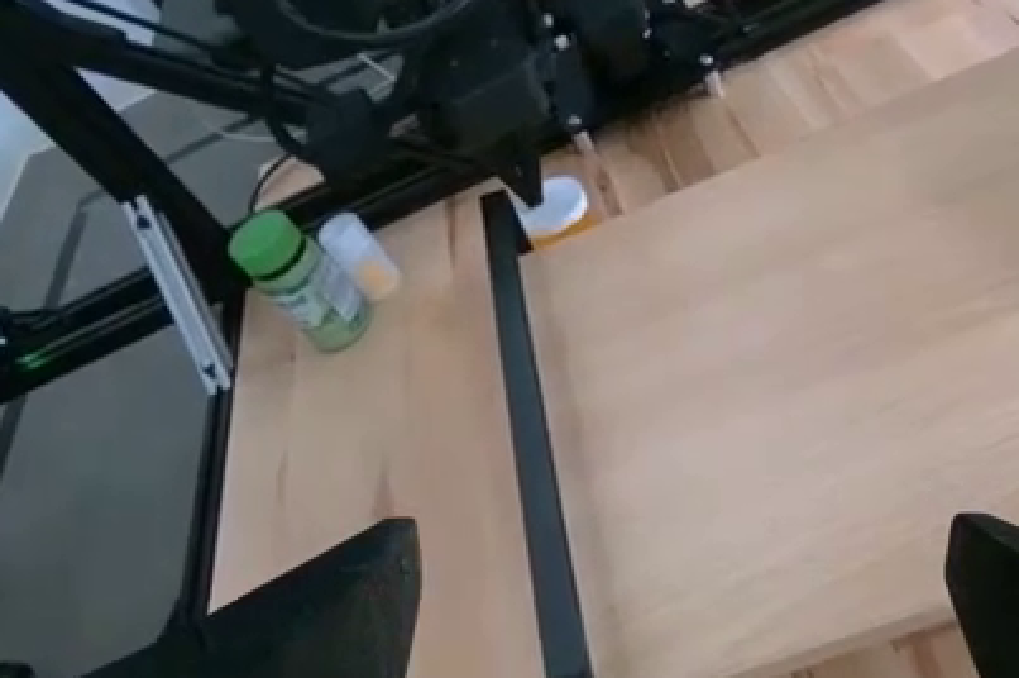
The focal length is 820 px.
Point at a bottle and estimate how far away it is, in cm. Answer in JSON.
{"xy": [307, 284], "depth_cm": 54.8}
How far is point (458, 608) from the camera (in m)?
0.430
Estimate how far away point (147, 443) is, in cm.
199.4
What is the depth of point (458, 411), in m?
0.513
